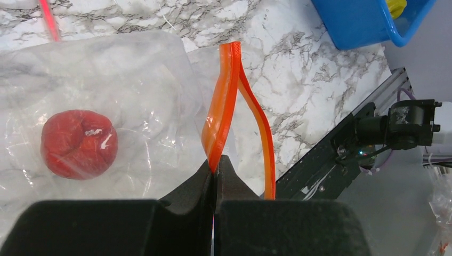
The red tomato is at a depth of 22 cm.
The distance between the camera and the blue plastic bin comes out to 46 cm.
